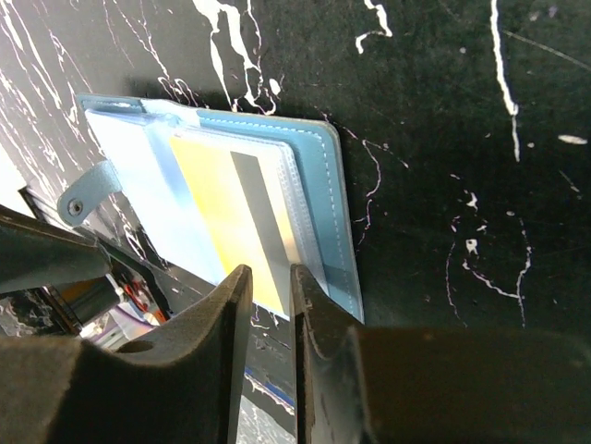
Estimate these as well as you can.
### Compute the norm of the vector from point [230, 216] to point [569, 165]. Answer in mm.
116 mm.

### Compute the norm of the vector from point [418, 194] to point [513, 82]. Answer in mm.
37 mm.

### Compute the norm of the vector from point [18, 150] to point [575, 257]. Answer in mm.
569 mm.

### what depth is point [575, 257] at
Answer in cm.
8.7 cm.

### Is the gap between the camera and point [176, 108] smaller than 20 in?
Yes.

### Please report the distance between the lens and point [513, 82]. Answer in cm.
7.8 cm.

